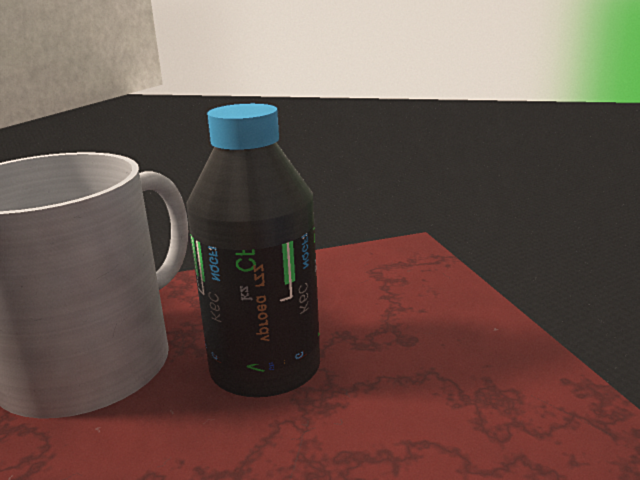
In the actual world, the mug located at (81, 282) is how far from the bottle located at (254, 257)? (Unit: m) Use a full sentence.

The straight-line distance between the mug located at (81, 282) and the bottle located at (254, 257) is 0.075 meters.

Which has the lower depth value, pixel (149, 217) or the mug located at (81, 282)? Use a full sentence.

From the camera's viewpoint, the closer of pixel (149, 217) and the mug located at (81, 282) is the mug located at (81, 282).

So how far away from us is the bottle located at (254, 257) in this picture? (Unit: m) Use a full sentence.

From the lens, the bottle located at (254, 257) is about 0.255 meters away.

What depth would a depth sensor at the camera report for pixel (90, 157)? (Unit: m) Use a full sentence.

Measured from the camera, pixel (90, 157) is 0.313 meters away.

Order pixel (608, 109) and pixel (55, 200) by distance to the camera: which is closest? Use a full sentence.

Checking pixel (608, 109) against pixel (55, 200), the one with less depth is pixel (55, 200).

